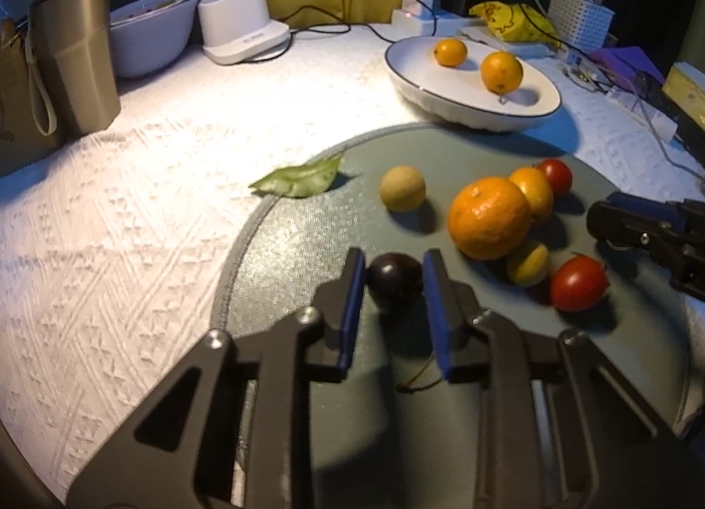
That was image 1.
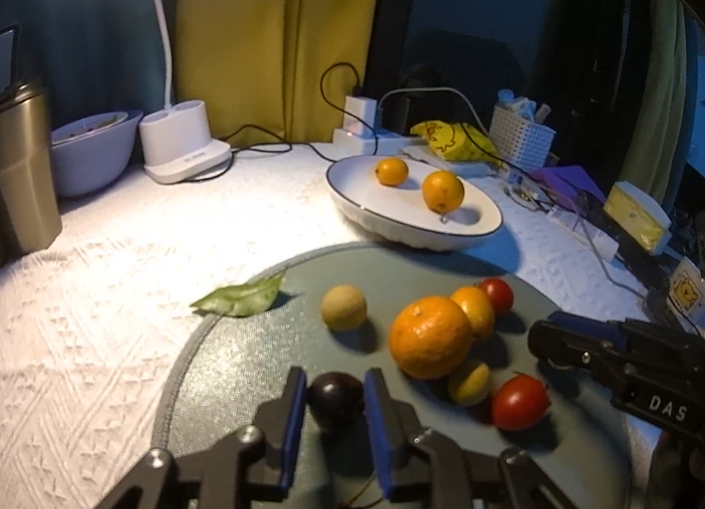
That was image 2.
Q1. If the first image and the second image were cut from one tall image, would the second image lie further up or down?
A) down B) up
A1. B

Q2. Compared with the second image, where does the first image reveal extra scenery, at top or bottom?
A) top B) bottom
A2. B

